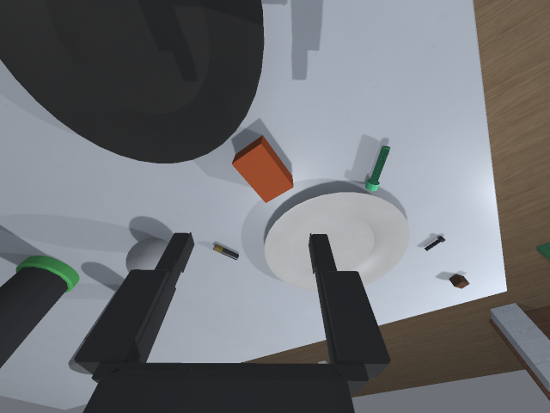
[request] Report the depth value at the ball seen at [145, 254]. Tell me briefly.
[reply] Approximately 0.312 meters.
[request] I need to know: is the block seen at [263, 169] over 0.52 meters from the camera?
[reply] no
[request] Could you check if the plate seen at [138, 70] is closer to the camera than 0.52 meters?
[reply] yes
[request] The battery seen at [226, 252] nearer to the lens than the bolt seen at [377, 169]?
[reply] no
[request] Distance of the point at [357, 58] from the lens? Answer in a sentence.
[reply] The depth is 0.213 meters.
